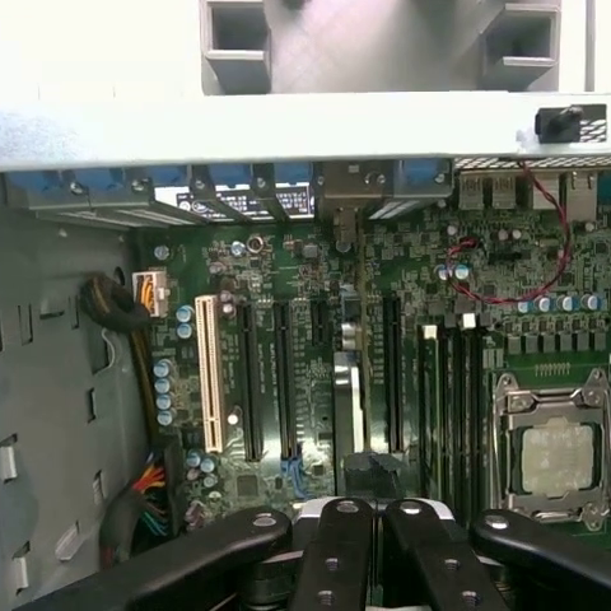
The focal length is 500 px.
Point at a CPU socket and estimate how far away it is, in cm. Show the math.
Position in the image: (553, 463)
Edges: (553, 388), (553, 521)
Span in the image = 521 - 388 = 133 px
True span ≈ 8.2 cm
Depth = focal length · true span / span in the image = 500 · 8.2 / 133 = 30.8 cm
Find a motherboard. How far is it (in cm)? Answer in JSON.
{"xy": [414, 343], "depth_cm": 28.7}
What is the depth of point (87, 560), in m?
0.21
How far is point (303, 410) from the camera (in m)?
0.29
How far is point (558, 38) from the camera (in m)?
0.25
